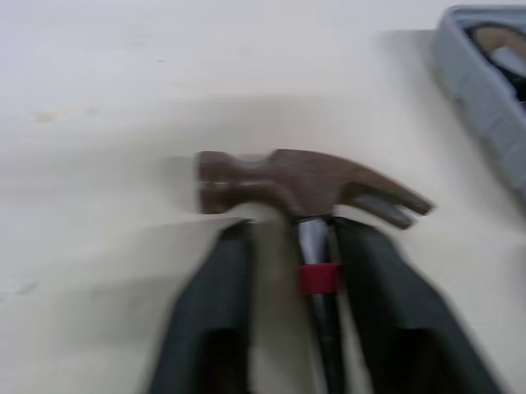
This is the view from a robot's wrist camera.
Between the hammer at (305, 180) and the surface at (423, 96), the more distant from the lens is the surface at (423, 96).
The estimated depth of the surface at (376, 195) from the camera is 10.4cm.
The camera depth at the surface at (396, 50) is 16.5cm.
The straight-line distance between the surface at (163, 175) and the hammer at (305, 180) is 4.9cm.
